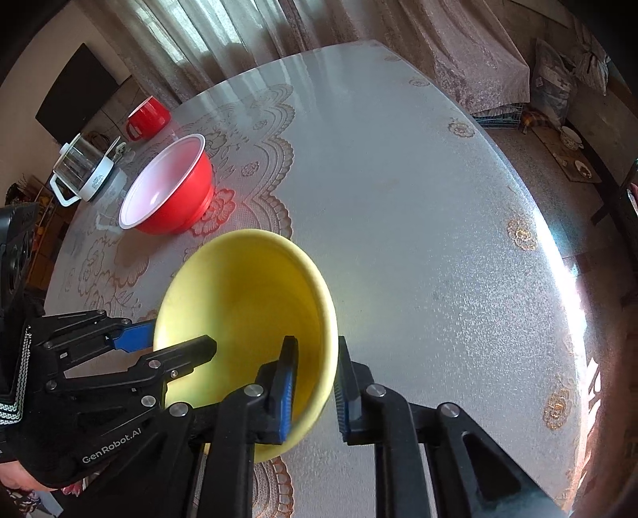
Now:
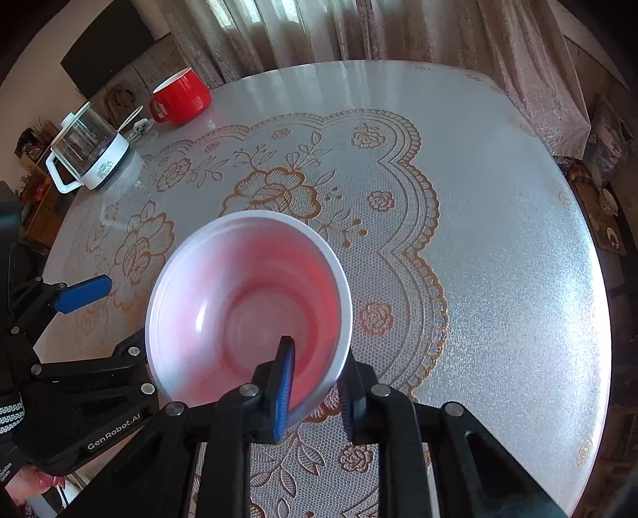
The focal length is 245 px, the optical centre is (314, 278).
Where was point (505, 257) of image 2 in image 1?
[339, 120]
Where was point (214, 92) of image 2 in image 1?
[173, 112]
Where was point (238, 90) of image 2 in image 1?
[193, 104]
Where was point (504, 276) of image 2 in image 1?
[337, 127]
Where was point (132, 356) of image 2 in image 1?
on the gripper
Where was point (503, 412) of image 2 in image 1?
[348, 190]
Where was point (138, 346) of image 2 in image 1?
on the gripper
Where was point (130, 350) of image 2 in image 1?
on the gripper
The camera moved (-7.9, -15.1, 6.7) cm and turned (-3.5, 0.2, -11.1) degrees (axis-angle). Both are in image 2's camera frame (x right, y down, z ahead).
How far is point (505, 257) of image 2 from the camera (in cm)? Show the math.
Match in image 1: (339, 120)
Lens distortion: too large to triangulate
Depth by eye ≈ 13.5 cm
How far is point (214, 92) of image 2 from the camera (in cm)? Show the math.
Match in image 1: (173, 112)
Lens distortion: too large to triangulate
Depth by eye ≈ 33.6 cm
